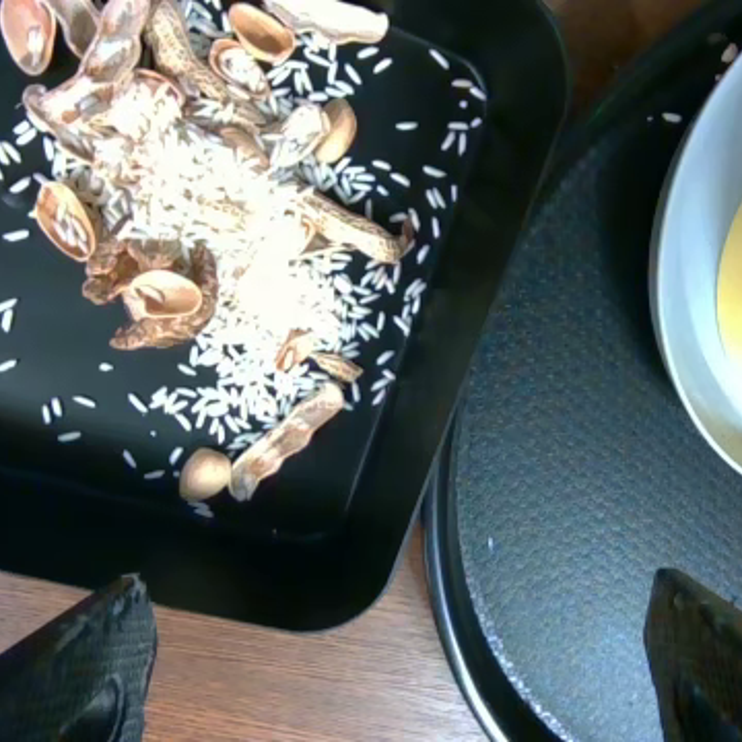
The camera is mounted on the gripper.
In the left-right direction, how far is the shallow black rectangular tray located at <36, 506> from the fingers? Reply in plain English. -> Measured left/right from the fingertips, the shallow black rectangular tray located at <36, 506> sits 0.113 m left.
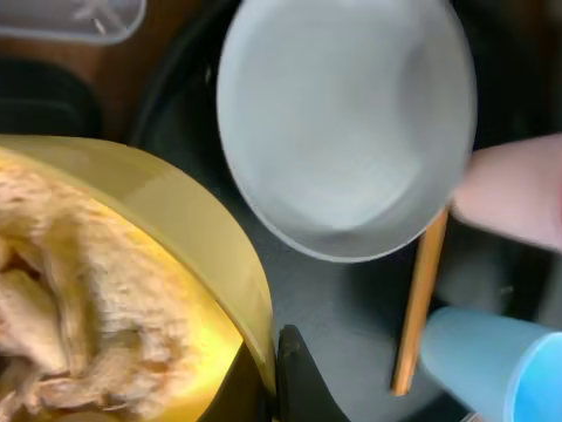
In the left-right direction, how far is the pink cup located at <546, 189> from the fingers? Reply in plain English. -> Measured left/right from the fingertips, the pink cup located at <546, 189> sits 0.155 m right.
